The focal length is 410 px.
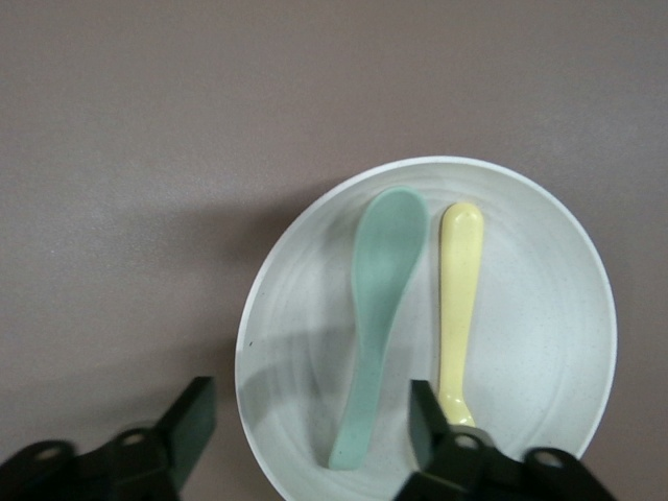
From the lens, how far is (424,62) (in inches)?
8.50

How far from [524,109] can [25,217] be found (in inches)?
10.37

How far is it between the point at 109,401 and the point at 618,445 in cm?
29.9

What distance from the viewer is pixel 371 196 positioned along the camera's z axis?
204 mm

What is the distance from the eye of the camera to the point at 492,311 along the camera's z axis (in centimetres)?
22.9

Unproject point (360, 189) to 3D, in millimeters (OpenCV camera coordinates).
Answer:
(11, -32, 196)

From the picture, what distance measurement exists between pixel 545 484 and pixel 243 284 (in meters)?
0.155

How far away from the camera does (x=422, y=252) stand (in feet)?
0.681

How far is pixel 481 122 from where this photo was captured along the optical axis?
22.4cm

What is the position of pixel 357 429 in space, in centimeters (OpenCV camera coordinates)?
(1.0, 8.9, 20.5)

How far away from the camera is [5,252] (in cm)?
18.7

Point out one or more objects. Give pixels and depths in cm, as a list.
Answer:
- spoon (384, 282): 20.5 cm
- fork (462, 303): 21.8 cm
- plate (543, 313): 23.2 cm

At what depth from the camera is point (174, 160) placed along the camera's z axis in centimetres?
19.8

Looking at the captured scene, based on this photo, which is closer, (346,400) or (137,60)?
(137,60)

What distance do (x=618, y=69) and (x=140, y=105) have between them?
26.5cm

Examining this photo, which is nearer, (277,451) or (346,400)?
(277,451)

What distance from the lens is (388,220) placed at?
0.650 feet
